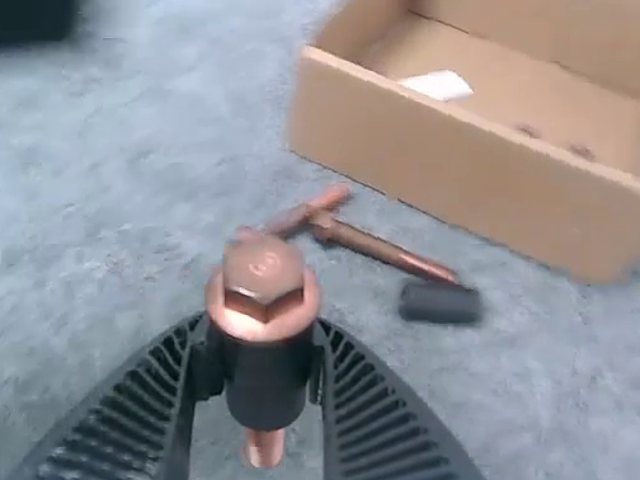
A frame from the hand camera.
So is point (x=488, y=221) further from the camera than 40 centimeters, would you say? no
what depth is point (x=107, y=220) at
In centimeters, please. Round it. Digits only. 28
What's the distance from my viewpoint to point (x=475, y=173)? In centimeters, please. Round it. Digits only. 28
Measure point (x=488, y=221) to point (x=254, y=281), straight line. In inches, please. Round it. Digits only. 9
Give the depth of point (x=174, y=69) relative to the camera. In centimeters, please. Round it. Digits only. 36
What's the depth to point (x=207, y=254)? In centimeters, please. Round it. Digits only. 28
